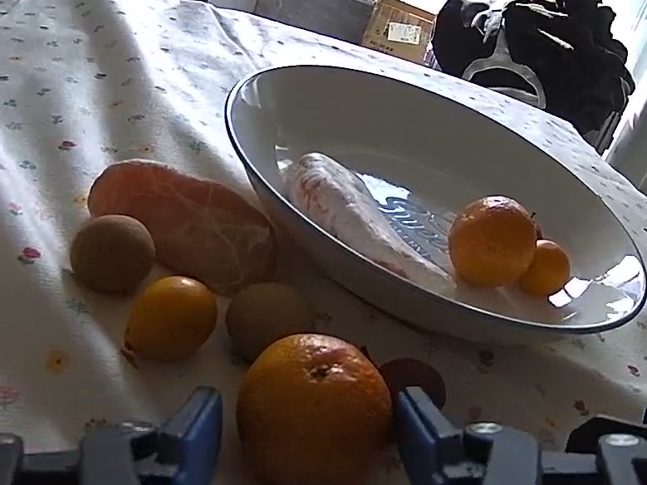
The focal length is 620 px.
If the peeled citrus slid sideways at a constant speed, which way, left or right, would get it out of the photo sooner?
left
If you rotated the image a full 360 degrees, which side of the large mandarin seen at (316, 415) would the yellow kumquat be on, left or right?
left
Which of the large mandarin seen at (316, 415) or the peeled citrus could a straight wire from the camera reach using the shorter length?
the large mandarin
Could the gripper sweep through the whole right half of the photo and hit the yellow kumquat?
no
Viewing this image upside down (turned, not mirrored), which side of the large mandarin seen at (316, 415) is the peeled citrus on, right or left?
right
